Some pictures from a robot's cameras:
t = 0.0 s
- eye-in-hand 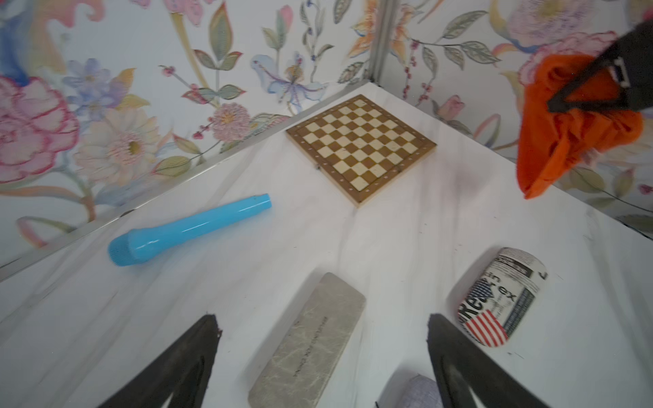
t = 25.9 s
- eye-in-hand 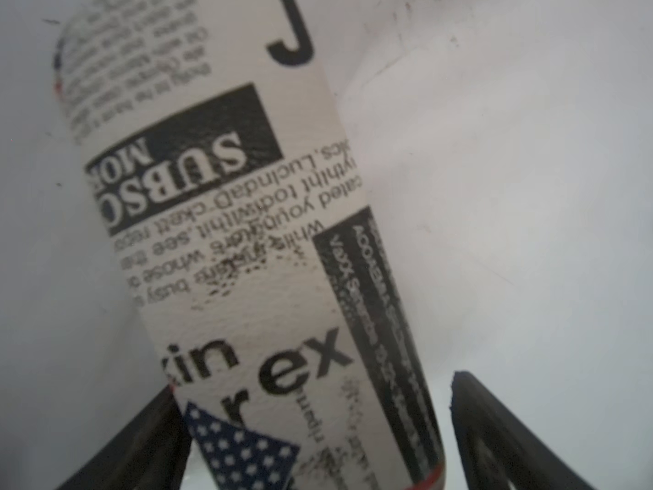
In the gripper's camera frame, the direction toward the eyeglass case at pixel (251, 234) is up.
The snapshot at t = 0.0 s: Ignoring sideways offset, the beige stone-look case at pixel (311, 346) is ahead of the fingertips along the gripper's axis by 4.1 in.
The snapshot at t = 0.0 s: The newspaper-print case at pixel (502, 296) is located 12.8 in from the end effector's fingertips.
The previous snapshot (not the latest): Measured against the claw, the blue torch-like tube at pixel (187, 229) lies left.
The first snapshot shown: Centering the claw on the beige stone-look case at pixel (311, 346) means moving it 0.6 in left and 7.0 in down.
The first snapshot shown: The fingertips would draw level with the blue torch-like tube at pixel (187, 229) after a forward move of 9.0 in.
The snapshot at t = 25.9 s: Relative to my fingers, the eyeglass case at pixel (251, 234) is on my left.
